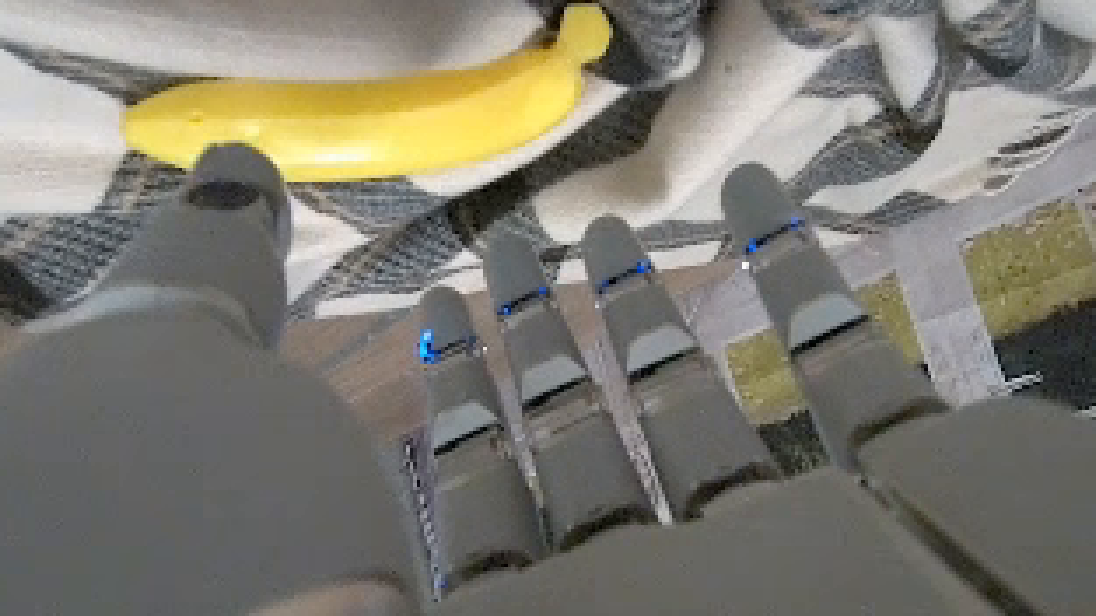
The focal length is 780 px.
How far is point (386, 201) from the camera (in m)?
0.327
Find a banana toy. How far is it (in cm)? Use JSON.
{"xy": [418, 124], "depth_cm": 28.6}
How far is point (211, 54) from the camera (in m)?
0.219
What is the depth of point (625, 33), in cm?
24.0
